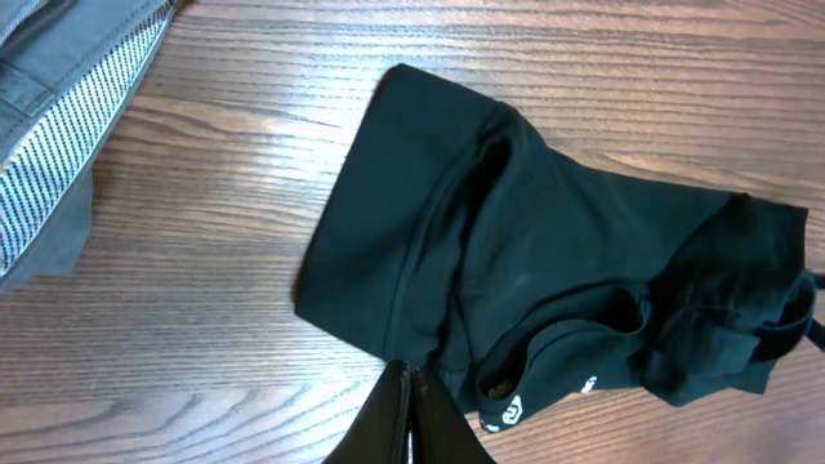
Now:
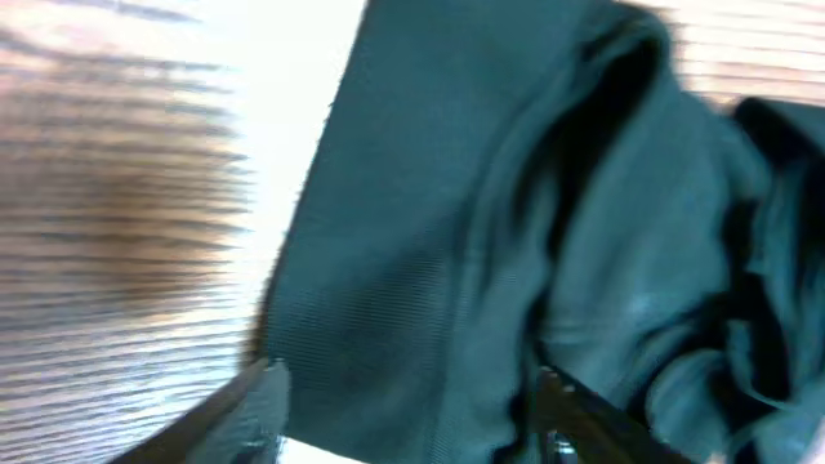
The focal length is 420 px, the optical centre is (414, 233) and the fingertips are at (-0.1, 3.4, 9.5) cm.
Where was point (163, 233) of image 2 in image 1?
[262, 216]
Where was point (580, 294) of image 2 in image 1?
[476, 267]
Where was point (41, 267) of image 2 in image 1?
[209, 227]
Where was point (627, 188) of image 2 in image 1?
[508, 211]
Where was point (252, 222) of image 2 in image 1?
[303, 213]
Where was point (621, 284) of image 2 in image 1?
[506, 265]
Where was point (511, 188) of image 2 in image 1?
[443, 207]
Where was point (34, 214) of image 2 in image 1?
[208, 202]
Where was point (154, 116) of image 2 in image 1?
[263, 160]
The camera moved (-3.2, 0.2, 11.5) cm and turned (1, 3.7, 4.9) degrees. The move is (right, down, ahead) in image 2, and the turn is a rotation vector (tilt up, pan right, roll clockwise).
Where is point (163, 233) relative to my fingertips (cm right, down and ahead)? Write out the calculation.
Same point in image 1: (262, 216)
Lens distortion: small
Corrected for the turn = (262, 216) rotated by (-1, -3.7, -4.9) degrees = (230, 238)
Shift in x = 230 - 163 = 67 px
Pixels from centre = 230 - 414 = -184 px
Depth = (focal length * move right - pixels from centre * move ahead) / shift = (420 * (-3.2) - (-184) * 11.5) / 67 = (-1344 - (-2116)) / 67 = 772 / 67 = 11.5 cm
Right of the camera = (x - centre x) * depth / focal length = (163 - 414) * 11.5 / 420 = -6.9 cm
Down from the camera = (y - centre y) * depth / focal length = (233 - 233) * 11.5 / 420 = 0.0 cm
From the fingertips = (right, down, depth) - fingertips = (-6.9, 0.0, 11.5) - (-0.1, 3.4, 9.5) = (-6.8, -3.4, 2.0) cm
Between the fingers? no
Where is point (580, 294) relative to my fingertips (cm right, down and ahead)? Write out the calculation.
Same point in image 1: (476, 267)
Lens distortion: small
Corrected for the turn = (476, 267) rotated by (-1, -3.7, -4.9) degrees = (452, 270)
Shift in x = 452 - 580 = -128 px
Pixels from centre = 452 - 414 = 38 px
Depth = (focal length * move right - pixels from centre * move ahead) / shift = (420 * (-3.2) - 38 * 11.5) / (-128) = (-1344 - 437) / (-128) = -1781 / (-128) = 13.9 cm
Right of the camera = (x - centre x) * depth / focal length = (580 - 414) * 13.9 / 420 = 5.5 cm
Down from the camera = (y - centre y) * depth / focal length = (294 - 233) * 13.9 / 420 = 2.0 cm
From the fingertips = (right, down, depth) - fingertips = (5.5, 2.0, 13.9) - (-0.1, 3.4, 9.5) = (5.6, -1.4, 4.4) cm
Between the fingers? no
